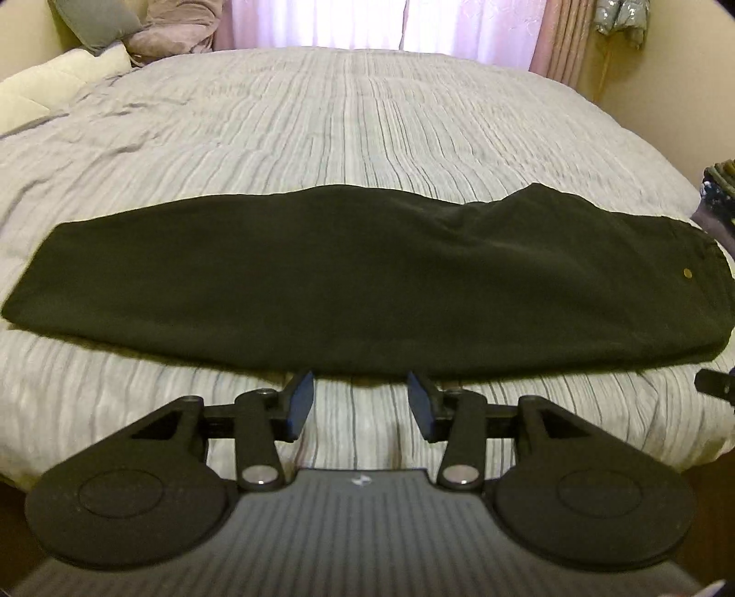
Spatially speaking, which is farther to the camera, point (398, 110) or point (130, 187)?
point (398, 110)

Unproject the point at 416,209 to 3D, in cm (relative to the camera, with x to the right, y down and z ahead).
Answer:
(4.6, -7.7, 29.4)

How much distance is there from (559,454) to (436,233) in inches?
9.28

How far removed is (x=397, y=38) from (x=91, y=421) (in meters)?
2.03

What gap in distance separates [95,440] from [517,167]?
0.62 metres

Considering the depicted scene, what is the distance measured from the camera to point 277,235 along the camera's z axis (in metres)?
0.27

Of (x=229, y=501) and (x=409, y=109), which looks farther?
(x=409, y=109)

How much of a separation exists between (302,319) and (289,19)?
1.91 meters

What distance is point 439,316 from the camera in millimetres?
234

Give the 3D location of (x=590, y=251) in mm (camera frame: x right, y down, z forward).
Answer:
(231, -47, 295)

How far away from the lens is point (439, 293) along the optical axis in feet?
0.81

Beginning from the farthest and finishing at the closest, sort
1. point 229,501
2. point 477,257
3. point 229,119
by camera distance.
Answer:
point 229,119 > point 477,257 > point 229,501

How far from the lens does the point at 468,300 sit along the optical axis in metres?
0.24

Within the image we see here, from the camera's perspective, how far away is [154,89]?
0.68 meters

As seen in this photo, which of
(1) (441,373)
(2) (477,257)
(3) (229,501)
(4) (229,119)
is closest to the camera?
(3) (229,501)

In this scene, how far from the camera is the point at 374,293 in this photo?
0.24 metres

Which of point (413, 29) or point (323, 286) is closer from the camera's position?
point (323, 286)

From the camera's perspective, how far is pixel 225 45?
1.38 metres

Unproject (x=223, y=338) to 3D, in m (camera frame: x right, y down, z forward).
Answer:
(-0.093, 0.027, 0.212)

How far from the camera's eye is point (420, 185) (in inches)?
15.29

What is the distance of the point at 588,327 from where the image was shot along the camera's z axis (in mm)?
233

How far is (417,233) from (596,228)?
0.22m

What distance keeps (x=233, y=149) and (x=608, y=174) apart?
702 millimetres
